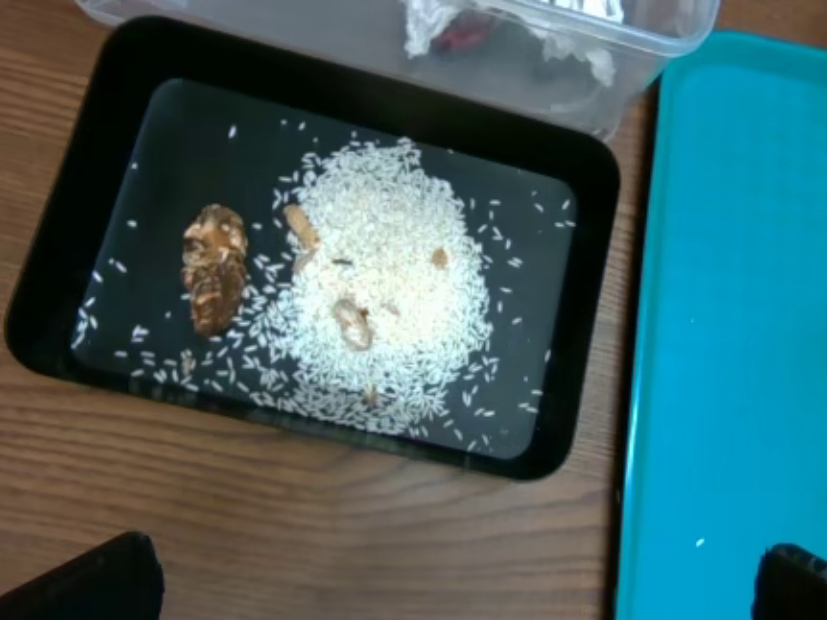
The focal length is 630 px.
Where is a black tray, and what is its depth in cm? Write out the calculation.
Location: (187, 83)
Edge pixels: (56, 186), (596, 307)
Size in pixels = sqrt((596 - 56)**2 + (307 - 186)**2) = 553 px
True size ~ 27.2 cm
Distance from the camera = focal length * true size / size in pixels = 630 * 27.2 / 553 = 31.0 cm
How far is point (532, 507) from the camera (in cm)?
33.8
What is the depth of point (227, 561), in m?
0.314
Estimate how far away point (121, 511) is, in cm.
31.0
